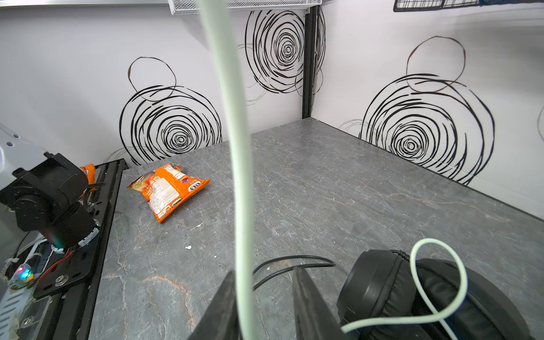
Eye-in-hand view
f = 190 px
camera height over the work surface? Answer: ~288 millimetres
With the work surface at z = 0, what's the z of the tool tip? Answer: ~194 millimetres
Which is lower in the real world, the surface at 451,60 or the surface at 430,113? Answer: The surface at 430,113
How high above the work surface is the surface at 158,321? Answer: ~0 millimetres
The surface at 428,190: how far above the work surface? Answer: ~0 millimetres
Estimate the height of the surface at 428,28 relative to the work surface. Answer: ~276 millimetres
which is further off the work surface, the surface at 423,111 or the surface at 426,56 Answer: The surface at 426,56
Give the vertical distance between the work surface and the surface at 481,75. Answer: ~195 millimetres
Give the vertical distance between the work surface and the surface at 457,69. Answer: ~203 millimetres
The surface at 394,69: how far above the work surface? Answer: ~191 millimetres
